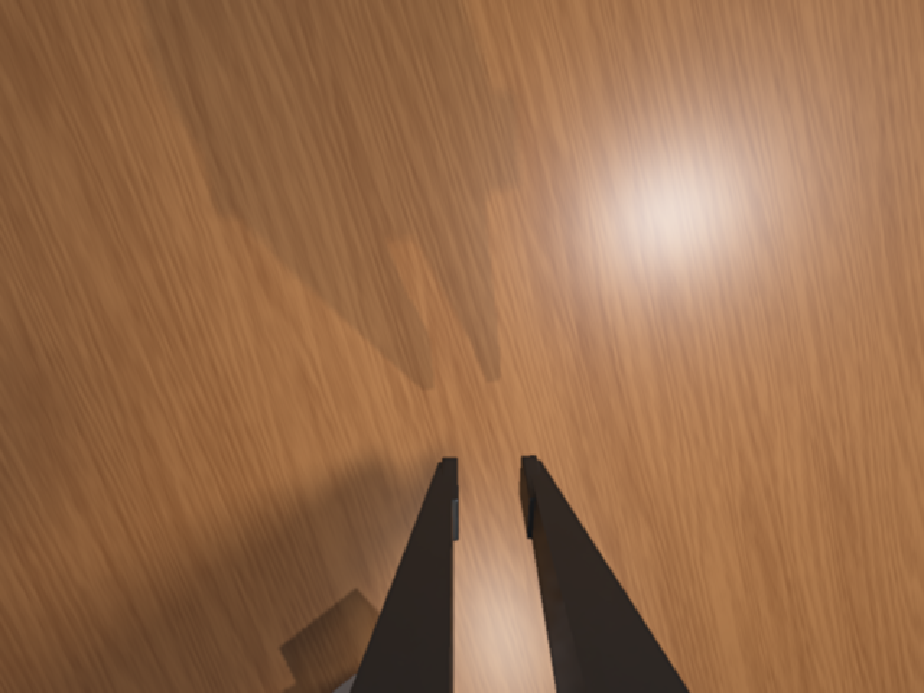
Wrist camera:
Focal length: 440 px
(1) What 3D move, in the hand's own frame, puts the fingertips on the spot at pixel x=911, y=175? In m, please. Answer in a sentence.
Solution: The arm brings its fingertips to the spot at pixel x=911, y=175 by translating the gripper 0.203 m right, 0.098 m up and 0.091 m forward.
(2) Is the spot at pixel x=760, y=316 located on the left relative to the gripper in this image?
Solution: no
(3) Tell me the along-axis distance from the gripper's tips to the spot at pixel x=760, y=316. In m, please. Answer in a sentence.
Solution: Projected onto the approach axis, the distance from the fingertips to the spot at pixel x=760, y=316 comes to 0.064 m.
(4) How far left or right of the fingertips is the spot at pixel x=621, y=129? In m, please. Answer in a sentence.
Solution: The sideways correction needed to align the end effector with the spot at pixel x=621, y=129 is 0.061 m right.
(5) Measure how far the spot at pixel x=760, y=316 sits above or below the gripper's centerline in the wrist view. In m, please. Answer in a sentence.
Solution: From the hand camera's perspective, the spot at pixel x=760, y=316 is offset from the gripper centerline by 0.038 m up.
